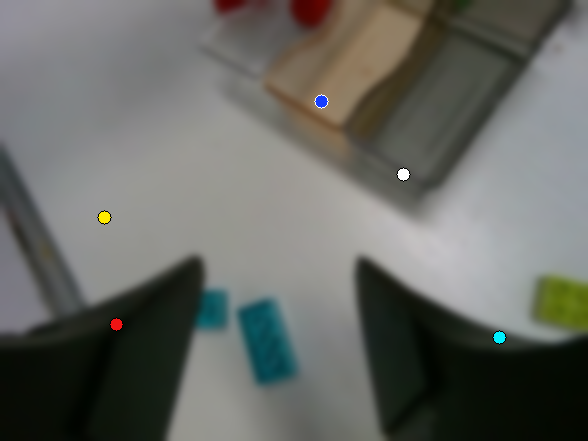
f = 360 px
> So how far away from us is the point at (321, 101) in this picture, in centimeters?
34.0 cm.
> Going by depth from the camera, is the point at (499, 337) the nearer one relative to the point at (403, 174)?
Yes.
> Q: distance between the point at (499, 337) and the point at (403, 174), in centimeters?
19.3 cm or so.
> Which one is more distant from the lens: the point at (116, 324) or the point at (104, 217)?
I think the point at (104, 217).
